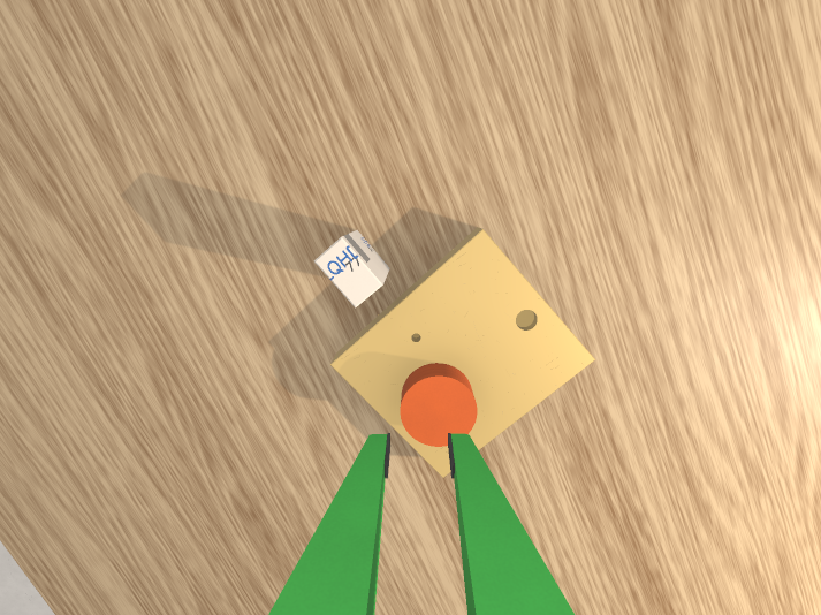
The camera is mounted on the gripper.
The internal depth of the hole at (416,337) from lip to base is 0.9 centimeters.
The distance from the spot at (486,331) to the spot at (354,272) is 8.7 centimeters.
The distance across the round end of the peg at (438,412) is 4.2 centimeters.
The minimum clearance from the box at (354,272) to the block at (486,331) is 1.7 centimeters.
